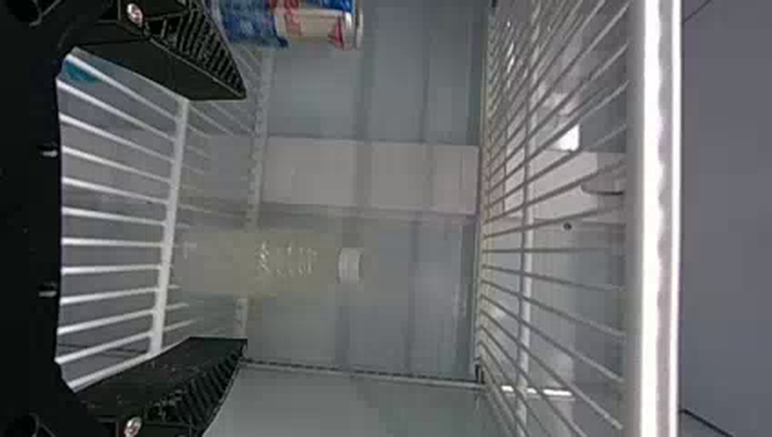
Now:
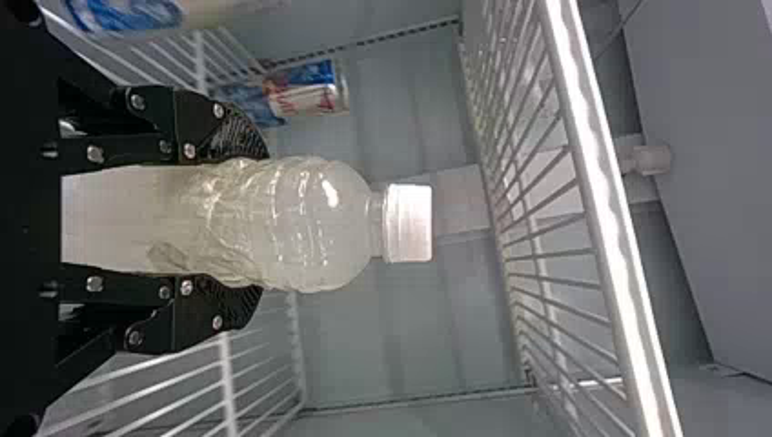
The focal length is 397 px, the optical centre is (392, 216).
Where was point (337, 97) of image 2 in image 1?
[351, 32]
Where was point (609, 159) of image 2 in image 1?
[671, 146]
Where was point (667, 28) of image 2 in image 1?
[708, 50]
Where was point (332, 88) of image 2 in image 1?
[348, 19]
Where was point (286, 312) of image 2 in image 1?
hidden
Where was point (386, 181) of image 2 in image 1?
[379, 141]
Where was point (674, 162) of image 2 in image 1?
hidden
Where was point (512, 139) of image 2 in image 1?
[530, 121]
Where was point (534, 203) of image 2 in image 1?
[526, 199]
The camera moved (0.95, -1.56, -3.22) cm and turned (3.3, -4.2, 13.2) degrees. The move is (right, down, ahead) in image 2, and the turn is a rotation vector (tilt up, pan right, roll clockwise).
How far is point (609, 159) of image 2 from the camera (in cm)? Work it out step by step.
Same point in image 1: (671, 146)
Lens distortion: small
Corrected for the turn = (671, 146) rotated by (-3.3, 4.2, -13.2) degrees = (690, 98)
Shift in x = 690 - 609 = 81 px
Pixels from centre = 690 - 392 = 298 px
Depth = (focal length * move right - pixels from centre * move ahead) / shift = (397 * 0.95 - 298 * (-3.22)) / 81 = (377.15 - (-959.56)) / 81 = 1336.71 / 81 = 16.5 cm
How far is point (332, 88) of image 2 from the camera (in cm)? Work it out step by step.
Same point in image 1: (348, 19)
Lens distortion: small
Corrected for the turn = (348, 19) rotated by (-3.3, 4.2, -13.2) degrees = (338, 59)
Shift in y = 59 - 88 = -29 px
Pixels from centre = 59 - 216 = -157 px
Depth = (focal length * move down - pixels from centre * move ahead) / shift = (397 * (-1.56) - (-157) * (-3.22)) / (-29) = (-619.32 - 505.54) / (-29) = -1124.86 / (-29) = 38.8 cm
